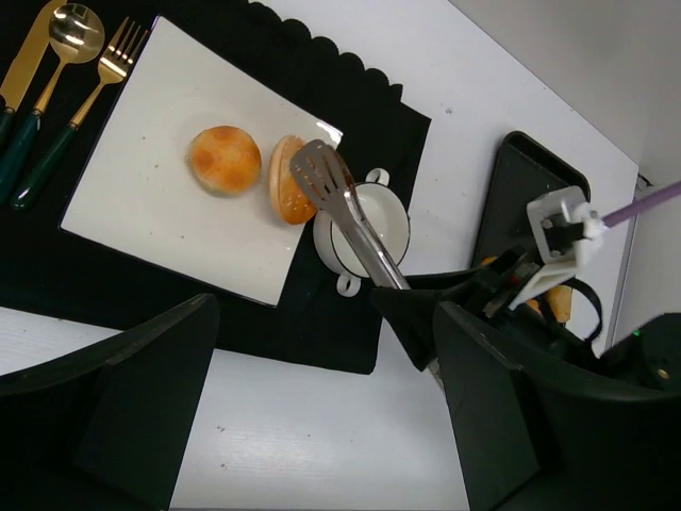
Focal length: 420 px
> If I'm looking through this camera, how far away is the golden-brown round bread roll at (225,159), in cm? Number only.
38.7
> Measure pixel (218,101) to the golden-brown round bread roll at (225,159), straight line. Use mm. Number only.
73
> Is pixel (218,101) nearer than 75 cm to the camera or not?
yes
